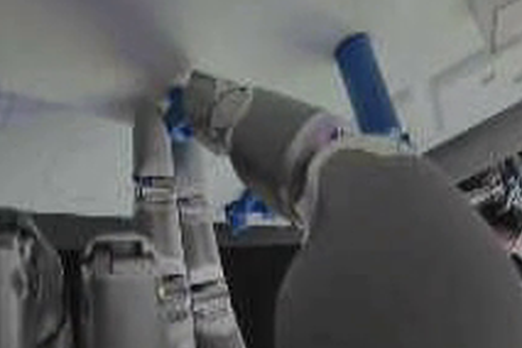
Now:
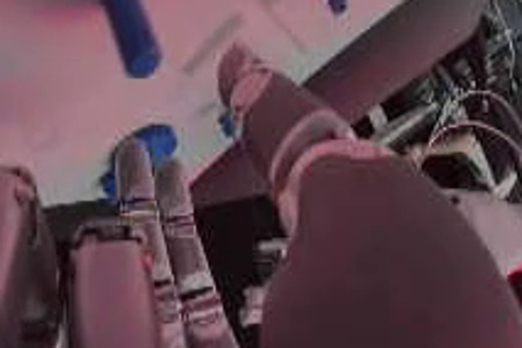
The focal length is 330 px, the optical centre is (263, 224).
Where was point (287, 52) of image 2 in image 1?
[428, 126]
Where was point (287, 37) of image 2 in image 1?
[434, 114]
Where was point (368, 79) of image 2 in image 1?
[469, 158]
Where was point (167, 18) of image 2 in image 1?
hidden
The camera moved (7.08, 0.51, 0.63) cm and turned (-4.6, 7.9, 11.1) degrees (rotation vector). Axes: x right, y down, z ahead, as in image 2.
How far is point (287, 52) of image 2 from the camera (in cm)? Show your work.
Same point in image 1: (428, 126)
Lens distortion: too large to triangulate
Estimated depth ~ 27.1 cm
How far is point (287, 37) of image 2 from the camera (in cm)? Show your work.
Same point in image 1: (434, 114)
Lens distortion: too large to triangulate
Estimated depth ~ 25.0 cm
